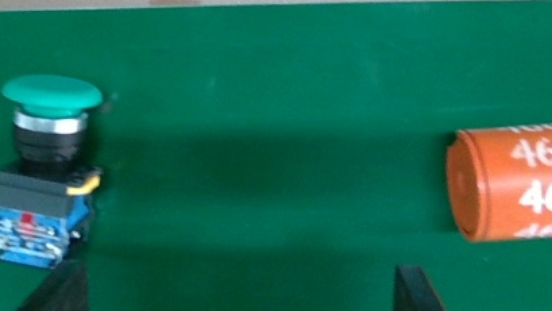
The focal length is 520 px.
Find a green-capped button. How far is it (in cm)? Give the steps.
Location: (43, 95)
Opposite edges: (6, 96), (101, 96)
Size in pixels = 101 − 6 = 95 px
Physical size ≈ 3.9 cm
Distance from the camera = focal length × physical size / size in pixels = 520 × 3.9 / 95 = 21.3 cm
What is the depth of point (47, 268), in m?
0.229
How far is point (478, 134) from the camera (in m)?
0.212
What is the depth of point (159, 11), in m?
0.233
